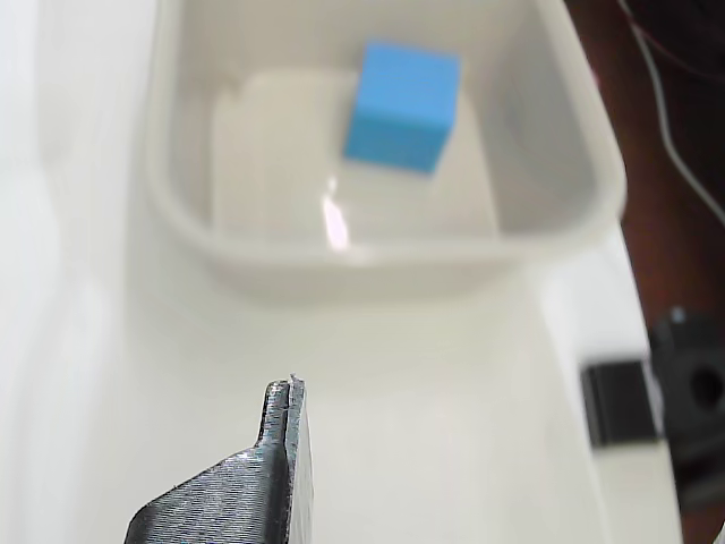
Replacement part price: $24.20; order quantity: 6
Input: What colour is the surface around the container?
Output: Mostly white or off-white
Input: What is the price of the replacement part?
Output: The replacement part is priced at $24.20.
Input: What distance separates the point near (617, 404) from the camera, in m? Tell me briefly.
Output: Around 0.376 m.
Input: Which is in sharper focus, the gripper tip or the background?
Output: The gripper tip
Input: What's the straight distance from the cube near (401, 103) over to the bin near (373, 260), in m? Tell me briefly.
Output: Around 0.113 m.
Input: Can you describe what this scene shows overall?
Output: A blue cube sits inside an off-white plastic container with rounded corners. A dark metal gripper tip points up from the bottom of the view, and a black object is at the right edge. The surroundings are mostly white, with a dark reddish-brown area and a pale cable at the upper right.
